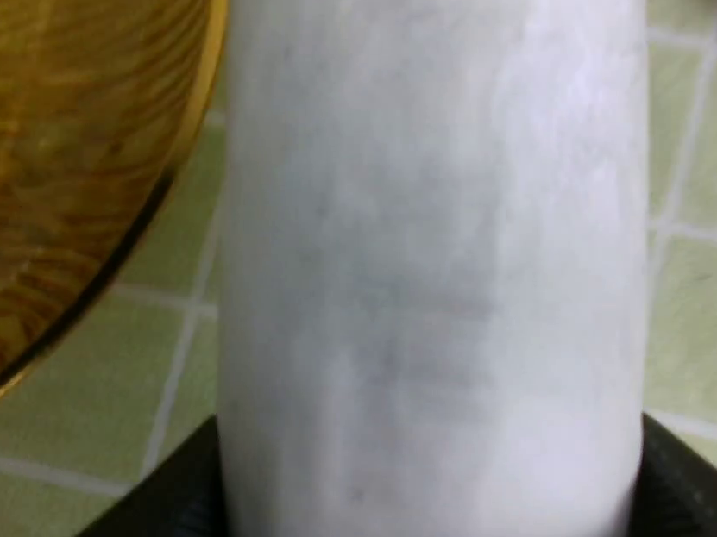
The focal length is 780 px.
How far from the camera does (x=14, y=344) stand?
14.2cm

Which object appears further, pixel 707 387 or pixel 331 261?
pixel 707 387

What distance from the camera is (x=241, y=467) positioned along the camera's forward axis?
9.5 centimetres

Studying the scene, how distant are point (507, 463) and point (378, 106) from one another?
0.040m

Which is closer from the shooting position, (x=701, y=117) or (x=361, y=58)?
(x=361, y=58)

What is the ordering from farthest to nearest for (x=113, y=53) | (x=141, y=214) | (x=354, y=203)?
(x=113, y=53), (x=141, y=214), (x=354, y=203)

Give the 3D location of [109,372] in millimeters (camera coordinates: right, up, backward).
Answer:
(-52, -22, -167)

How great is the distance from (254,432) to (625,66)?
0.059 m

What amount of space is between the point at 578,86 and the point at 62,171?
0.116 m

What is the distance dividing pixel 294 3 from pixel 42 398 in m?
0.114

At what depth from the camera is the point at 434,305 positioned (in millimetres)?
82

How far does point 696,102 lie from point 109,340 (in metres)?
0.135

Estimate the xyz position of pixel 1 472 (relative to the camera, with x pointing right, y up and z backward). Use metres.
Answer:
(-0.073, -0.042, -0.166)

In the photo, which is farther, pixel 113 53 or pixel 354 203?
pixel 113 53

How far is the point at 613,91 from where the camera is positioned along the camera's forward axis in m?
0.086

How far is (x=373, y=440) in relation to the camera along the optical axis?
83 mm

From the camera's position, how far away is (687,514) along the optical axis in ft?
0.276

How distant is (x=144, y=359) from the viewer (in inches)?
6.58

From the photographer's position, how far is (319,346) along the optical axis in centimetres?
8.5

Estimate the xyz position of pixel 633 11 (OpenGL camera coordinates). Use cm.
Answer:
(3.1, 2.9, -8.8)

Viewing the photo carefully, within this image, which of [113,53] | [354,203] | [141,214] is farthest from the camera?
[113,53]

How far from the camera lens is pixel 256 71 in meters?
0.090
